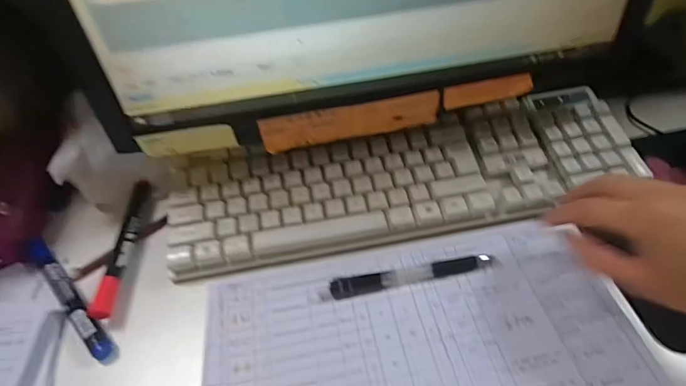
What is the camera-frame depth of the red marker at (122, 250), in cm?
35.9
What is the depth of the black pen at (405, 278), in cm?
33.2
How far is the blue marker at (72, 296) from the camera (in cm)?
33.0
